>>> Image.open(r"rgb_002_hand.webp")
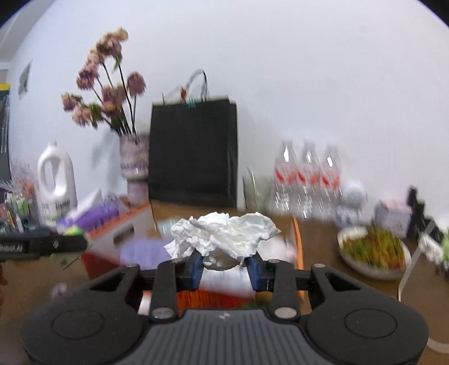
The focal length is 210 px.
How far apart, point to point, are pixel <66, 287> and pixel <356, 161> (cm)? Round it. 76
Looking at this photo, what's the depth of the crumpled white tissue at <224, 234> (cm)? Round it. 13
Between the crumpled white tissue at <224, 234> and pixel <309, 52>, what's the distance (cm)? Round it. 62
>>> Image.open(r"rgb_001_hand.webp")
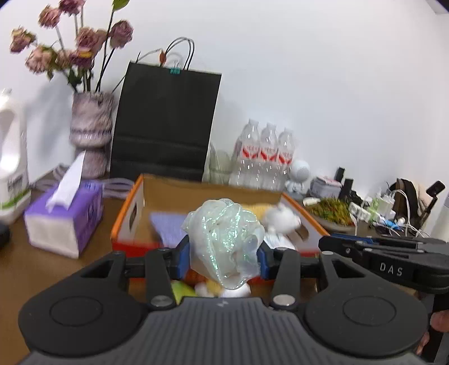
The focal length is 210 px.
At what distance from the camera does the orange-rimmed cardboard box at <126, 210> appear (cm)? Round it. 28
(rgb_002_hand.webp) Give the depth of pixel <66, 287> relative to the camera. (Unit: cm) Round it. 26
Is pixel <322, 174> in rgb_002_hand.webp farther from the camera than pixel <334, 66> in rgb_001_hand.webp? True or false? false
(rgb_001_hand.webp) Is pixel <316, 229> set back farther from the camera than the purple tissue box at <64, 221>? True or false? true
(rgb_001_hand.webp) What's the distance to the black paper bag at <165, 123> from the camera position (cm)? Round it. 51
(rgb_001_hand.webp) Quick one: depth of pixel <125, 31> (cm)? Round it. 34
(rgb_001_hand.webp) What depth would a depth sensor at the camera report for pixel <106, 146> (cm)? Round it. 54
